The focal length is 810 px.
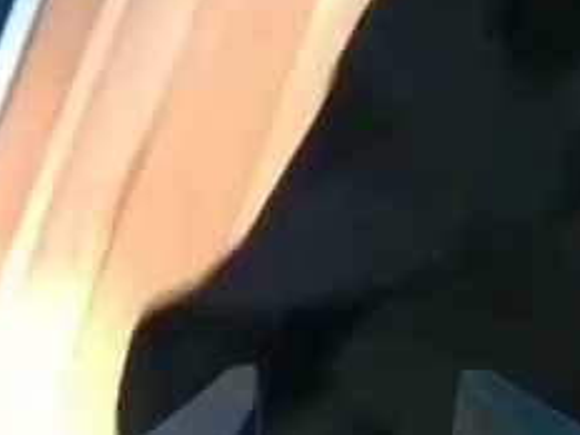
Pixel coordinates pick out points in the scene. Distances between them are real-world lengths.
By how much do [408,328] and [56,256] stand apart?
146mm

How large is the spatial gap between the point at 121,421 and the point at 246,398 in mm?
207

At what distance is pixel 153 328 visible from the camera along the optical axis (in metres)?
0.288

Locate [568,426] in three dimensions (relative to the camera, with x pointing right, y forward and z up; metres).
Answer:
(0.030, 0.086, -0.022)

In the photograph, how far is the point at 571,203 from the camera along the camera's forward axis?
240 millimetres

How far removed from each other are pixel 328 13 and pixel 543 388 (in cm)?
15.0

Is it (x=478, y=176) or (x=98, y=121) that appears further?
(x=98, y=121)

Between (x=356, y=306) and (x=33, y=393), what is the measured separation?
5.29 inches

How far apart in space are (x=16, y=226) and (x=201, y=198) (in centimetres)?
8.7

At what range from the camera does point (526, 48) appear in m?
0.260

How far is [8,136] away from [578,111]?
0.748 ft

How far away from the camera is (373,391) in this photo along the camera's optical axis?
250 mm

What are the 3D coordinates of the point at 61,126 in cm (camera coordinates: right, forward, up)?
(-9.5, 33.3, 3.7)

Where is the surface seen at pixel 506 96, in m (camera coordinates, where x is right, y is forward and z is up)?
(0.067, 0.257, 0.037)

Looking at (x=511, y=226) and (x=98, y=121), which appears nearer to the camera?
(x=511, y=226)

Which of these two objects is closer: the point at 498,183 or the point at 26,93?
the point at 498,183

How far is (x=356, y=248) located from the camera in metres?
0.261

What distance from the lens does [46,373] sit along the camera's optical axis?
304mm

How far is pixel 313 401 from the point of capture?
25.7cm

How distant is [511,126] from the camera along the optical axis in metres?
0.253

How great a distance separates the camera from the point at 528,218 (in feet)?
0.797
